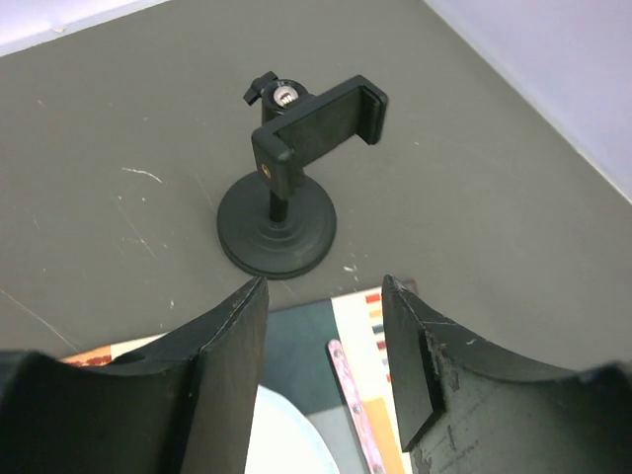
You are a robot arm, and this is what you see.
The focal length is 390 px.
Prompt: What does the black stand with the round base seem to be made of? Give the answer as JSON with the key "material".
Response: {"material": "plastic"}

Prompt: I want to know how far the black phone stand at 279,222 is from the camera. I need it in inches.
Response: 13.9

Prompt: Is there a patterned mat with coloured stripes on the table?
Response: Yes, a mat with coloured stripes lies on the table.

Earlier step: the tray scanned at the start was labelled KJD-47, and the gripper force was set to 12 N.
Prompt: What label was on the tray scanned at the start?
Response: The tray scanned at the start was labelled KJD-47.

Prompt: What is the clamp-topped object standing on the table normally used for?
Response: Holding a phone upright

Prompt: How far back from the lens is the surface at 1,288 (inches)?
Response: 12.4

